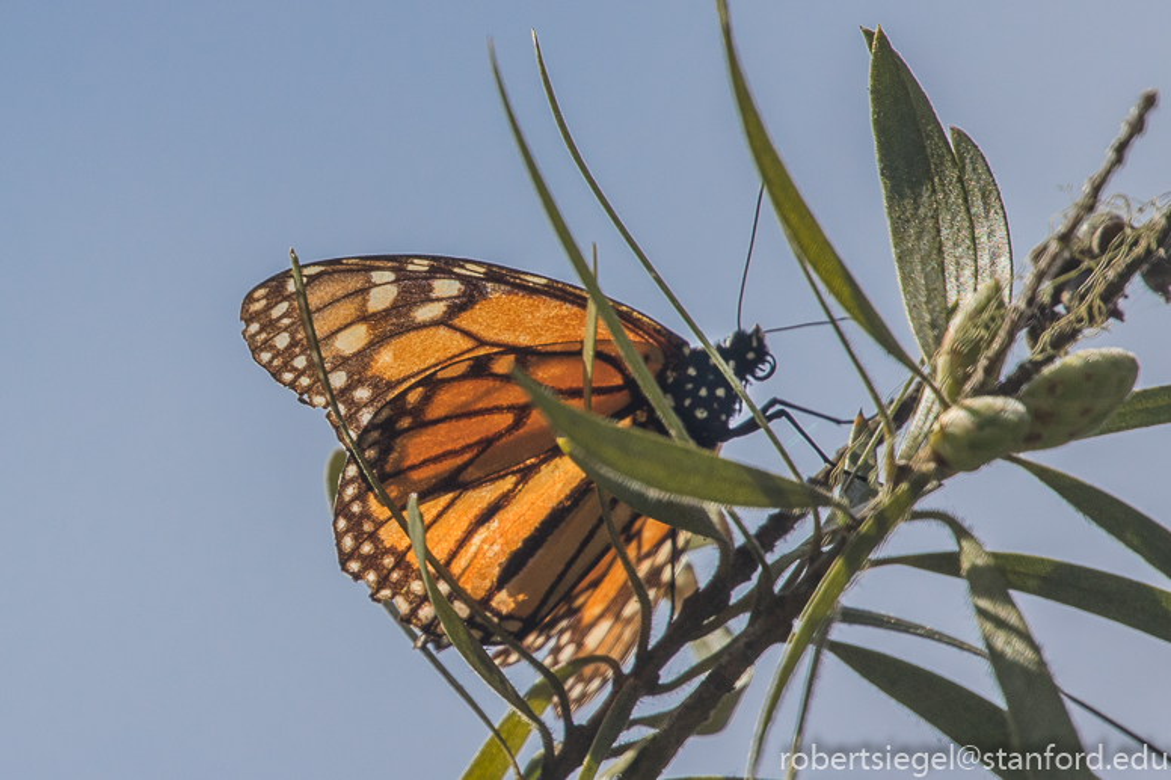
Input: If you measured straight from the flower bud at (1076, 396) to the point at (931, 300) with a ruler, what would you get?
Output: 2.7 cm
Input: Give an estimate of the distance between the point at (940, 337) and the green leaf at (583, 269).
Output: 5.1 cm
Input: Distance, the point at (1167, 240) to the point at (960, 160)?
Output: 3.1 cm
